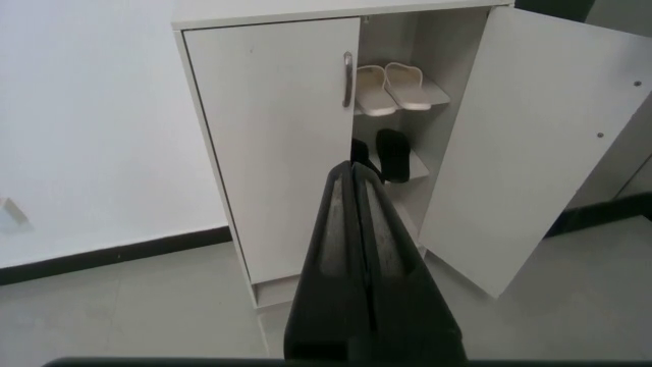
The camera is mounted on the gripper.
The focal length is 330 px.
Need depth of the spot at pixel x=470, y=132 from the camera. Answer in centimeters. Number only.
63
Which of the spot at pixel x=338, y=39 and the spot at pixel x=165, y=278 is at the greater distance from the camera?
spot at pixel x=165, y=278
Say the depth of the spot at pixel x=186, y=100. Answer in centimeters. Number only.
72
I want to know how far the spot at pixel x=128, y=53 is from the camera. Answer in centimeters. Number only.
64
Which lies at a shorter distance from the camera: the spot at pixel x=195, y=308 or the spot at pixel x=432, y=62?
spot at pixel x=432, y=62
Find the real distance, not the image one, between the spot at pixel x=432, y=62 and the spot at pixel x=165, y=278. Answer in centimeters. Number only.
90
